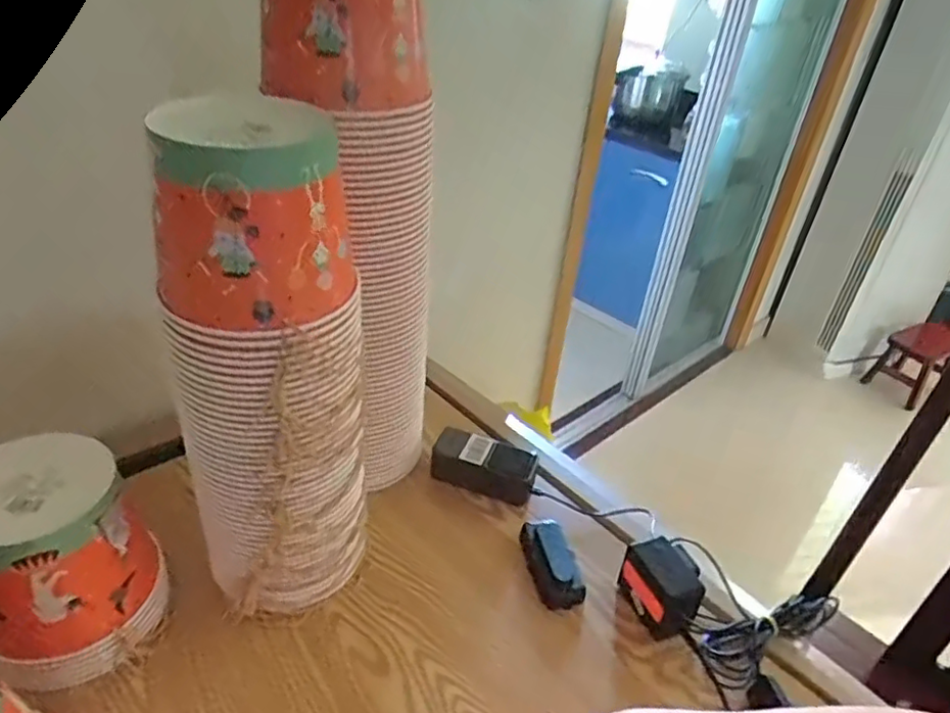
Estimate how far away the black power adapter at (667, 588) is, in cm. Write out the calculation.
Edges: (630, 544), (685, 628)
True size: about 10.5 cm
Apparent size = sqrt((685 - 630)^2 + (628 - 544)^2) = 100 px
Focal length: about 650 px
Depth = focal length * true size / apparent size = 650 * 10.5 / 100 = 68.2 cm
